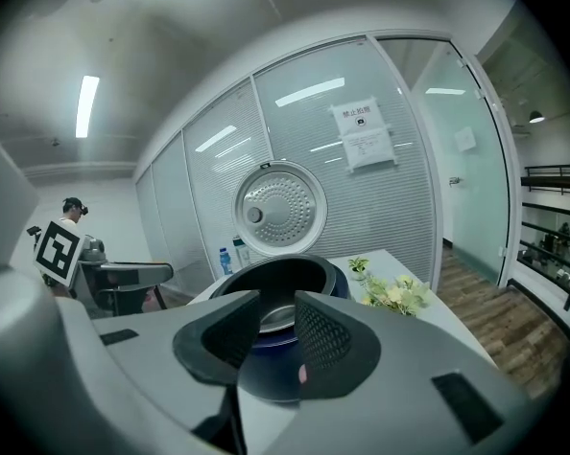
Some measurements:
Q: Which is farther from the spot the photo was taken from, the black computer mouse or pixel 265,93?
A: not in view
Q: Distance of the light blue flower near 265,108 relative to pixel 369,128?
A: not in frame
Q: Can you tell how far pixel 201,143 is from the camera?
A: ~130 centimetres
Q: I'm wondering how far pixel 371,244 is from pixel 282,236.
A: ~84 centimetres
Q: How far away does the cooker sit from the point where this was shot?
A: ~23 centimetres
